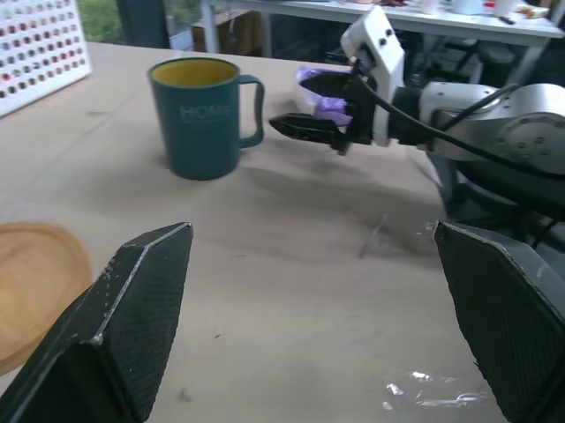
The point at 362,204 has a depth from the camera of 321mm.
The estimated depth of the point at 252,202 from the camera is 319mm.
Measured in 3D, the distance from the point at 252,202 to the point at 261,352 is 146mm.
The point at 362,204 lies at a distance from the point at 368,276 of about 86mm.
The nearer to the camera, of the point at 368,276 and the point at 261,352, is the point at 261,352.
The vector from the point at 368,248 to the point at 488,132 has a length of 128mm.
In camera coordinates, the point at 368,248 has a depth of 278mm.
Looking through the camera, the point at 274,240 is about 281mm away.
